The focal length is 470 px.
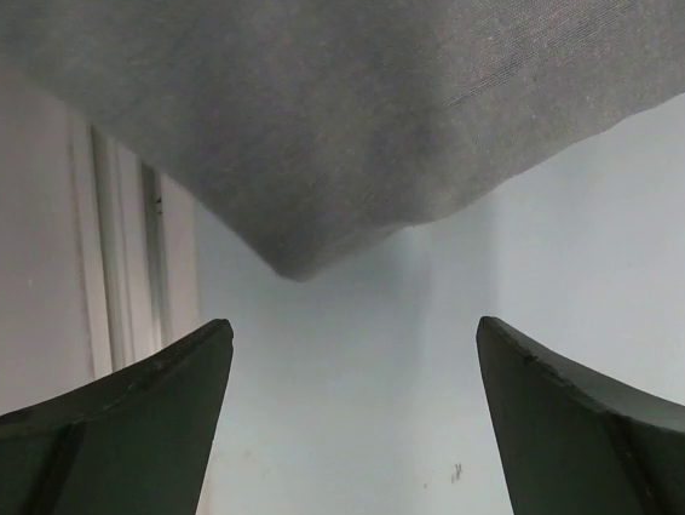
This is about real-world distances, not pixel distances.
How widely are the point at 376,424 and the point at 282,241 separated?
0.320ft

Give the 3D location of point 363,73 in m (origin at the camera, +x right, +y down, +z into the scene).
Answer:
(0.005, -0.044, 0.114)

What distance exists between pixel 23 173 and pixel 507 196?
17.7 centimetres

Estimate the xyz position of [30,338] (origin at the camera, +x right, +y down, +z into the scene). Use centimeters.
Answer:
(-12.0, 3.1, 18.5)

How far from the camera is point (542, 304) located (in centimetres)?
17.5

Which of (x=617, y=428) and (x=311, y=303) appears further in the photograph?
(x=311, y=303)

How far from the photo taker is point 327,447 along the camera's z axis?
191mm

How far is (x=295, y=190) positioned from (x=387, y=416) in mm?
107

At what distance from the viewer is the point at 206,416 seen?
4.93 inches

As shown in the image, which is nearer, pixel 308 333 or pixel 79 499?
pixel 79 499

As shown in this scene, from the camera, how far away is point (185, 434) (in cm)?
11.0

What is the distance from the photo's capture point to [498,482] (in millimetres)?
187

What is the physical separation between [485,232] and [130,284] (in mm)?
140

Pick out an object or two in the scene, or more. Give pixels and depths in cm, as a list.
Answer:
- grey shirt (368, 101): 11.6 cm
- metal frame rail (125, 258): 19.3 cm

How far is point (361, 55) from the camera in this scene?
113mm

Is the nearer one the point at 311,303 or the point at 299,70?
the point at 299,70

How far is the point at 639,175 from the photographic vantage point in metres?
0.166

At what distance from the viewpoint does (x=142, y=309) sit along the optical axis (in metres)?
0.193
